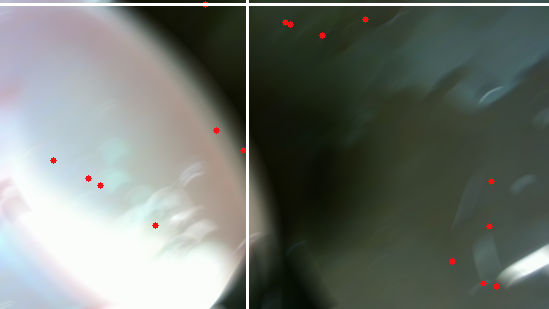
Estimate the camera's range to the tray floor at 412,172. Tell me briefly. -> Roughly 0.075 m.
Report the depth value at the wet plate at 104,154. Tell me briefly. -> Looks like 0.108 m.
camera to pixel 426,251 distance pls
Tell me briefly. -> Estimated at 0.082 m.
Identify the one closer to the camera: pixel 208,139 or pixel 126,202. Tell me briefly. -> Pixel 208,139, I think.
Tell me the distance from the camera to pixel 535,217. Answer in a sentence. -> It's 0.069 m away.
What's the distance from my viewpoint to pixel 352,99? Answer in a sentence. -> I'd say 0.073 m.
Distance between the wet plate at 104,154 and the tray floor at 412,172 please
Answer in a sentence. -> The distance is about 0.109 m.
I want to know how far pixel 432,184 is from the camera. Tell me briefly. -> 0.074 m or so.
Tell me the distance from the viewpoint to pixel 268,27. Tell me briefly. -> Depth: 0.073 m.
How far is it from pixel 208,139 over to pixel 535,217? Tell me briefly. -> 0.091 m or so.
